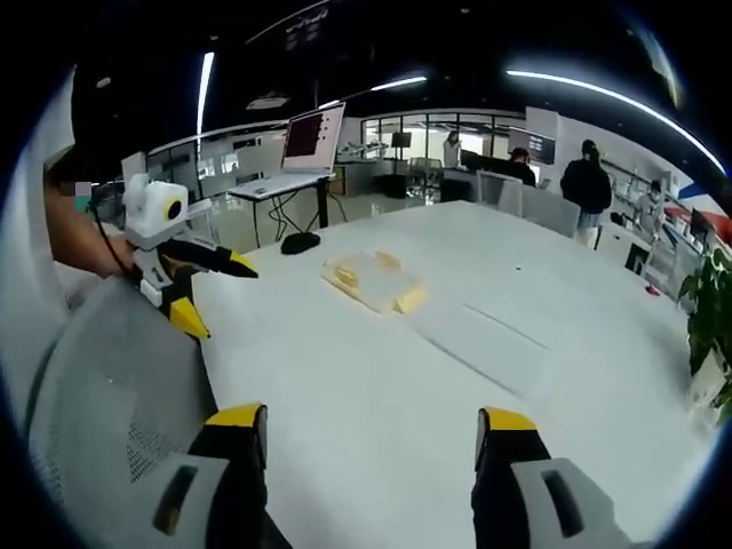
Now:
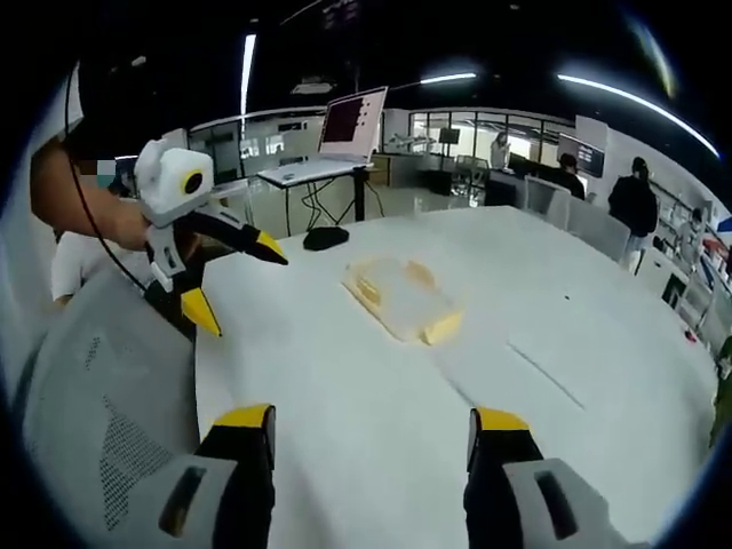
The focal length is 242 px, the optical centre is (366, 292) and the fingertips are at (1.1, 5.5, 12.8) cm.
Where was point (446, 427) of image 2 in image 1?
[423, 376]
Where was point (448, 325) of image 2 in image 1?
[415, 297]
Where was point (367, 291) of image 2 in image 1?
[346, 277]
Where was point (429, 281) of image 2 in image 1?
[396, 266]
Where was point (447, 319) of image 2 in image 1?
[412, 292]
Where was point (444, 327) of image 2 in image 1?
[412, 299]
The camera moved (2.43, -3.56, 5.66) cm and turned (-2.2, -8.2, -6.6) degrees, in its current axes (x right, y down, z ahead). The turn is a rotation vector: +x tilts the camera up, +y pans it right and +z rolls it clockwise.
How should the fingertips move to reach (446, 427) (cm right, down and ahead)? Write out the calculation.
Match in image 1: (423, 376)
Lens distortion: too large to triangulate
Depth by eye: about 18.7 cm
Right of the camera: about 7.3 cm
Down from the camera: about 12.3 cm
From the fingertips = (right, down, depth) - fingertips = (7.3, 12.3, 18.7) - (1.1, 5.5, 12.8) = (6.2, 6.8, 5.9) cm
Between the fingers? no
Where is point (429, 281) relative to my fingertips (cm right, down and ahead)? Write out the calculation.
Match in image 1: (396, 266)
Lens distortion: small
Corrected for the turn = (396, 266) rotated by (2.2, 8.2, 6.6) degrees = (436, 261)
Parallax in y = 261 - 281 = -20 px
Pixels from centre = 261 - 292 = -31 px
Depth = (focal length * move down - pixels from centre * move ahead) / parallax = (242 * (-3.56) - (-31) * 5.66) / (-20) = (-861.52 - (-175.46)) / (-20) = -686.06 / (-20) = 34.3 cm
Right of the camera: about 9.2 cm
Down from the camera: about -1.5 cm
From the fingertips = (right, down, depth) - fingertips = (9.2, -1.5, 34.3) - (1.1, 5.5, 12.8) = (8.1, -7.0, 21.5) cm
Between the fingers? no
